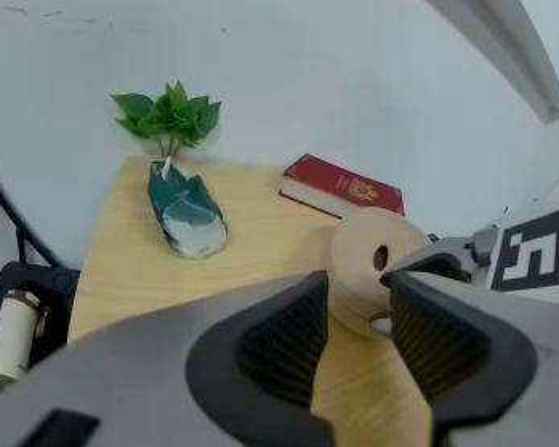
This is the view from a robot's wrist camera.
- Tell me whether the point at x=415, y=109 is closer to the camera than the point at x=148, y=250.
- no
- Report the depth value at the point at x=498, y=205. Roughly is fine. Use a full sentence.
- The distance from the camera to the point at x=498, y=205 comes out to 1366 millimetres.
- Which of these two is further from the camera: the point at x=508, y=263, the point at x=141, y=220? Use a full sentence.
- Of the point at x=508, y=263 and the point at x=141, y=220, the more remote from the camera is the point at x=141, y=220.
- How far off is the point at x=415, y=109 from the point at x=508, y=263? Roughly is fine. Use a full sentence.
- From the point at x=508, y=263 to the point at x=415, y=109 it is 724 millimetres.
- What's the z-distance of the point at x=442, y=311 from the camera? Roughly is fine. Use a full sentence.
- The camera is separated from the point at x=442, y=311 by 75 millimetres.
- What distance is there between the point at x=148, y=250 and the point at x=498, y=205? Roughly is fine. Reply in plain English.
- Straight-line distance, the point at x=148, y=250 to the point at x=498, y=205: 2084 millimetres.
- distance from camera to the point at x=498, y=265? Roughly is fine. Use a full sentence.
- From the lens, the point at x=498, y=265 is about 118 millimetres away.
